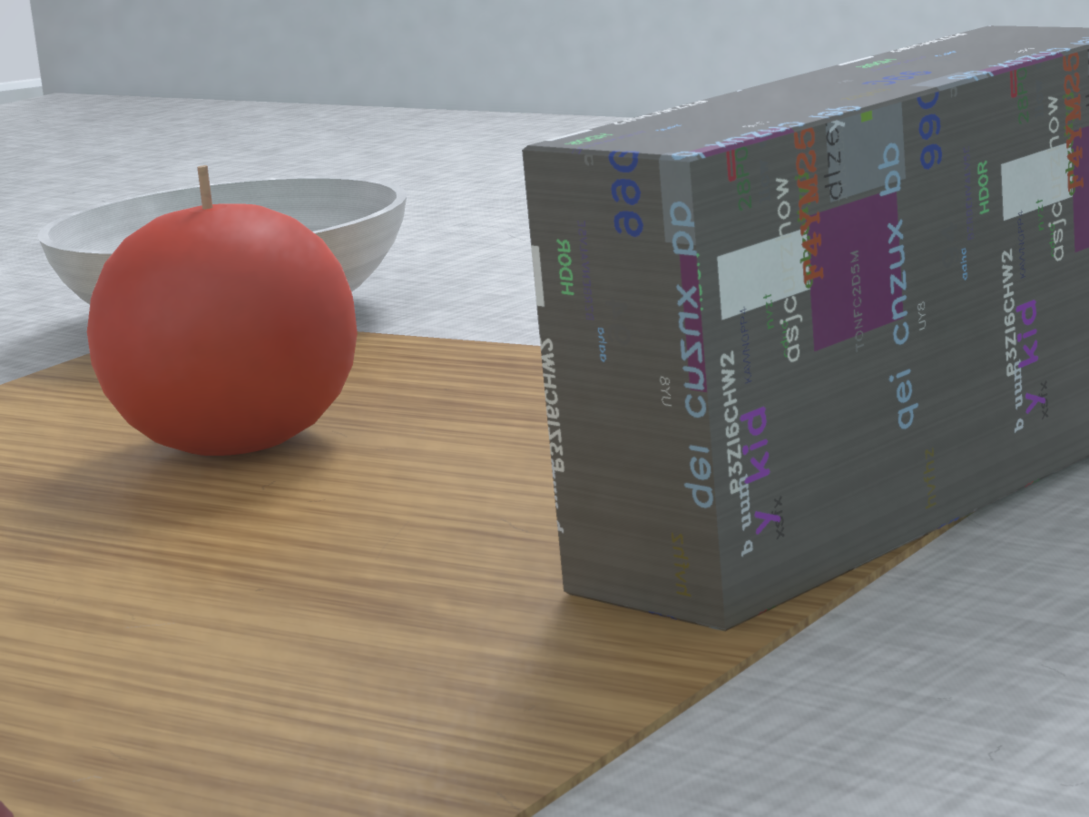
depth reading for the box seen at (x=812, y=318): 48.0 centimetres
closer: pixel (x=932, y=339) or pixel (x=890, y=808): pixel (x=890, y=808)
measured distance pixel (x=890, y=808) to pixel (x=644, y=211): 12.1 centimetres
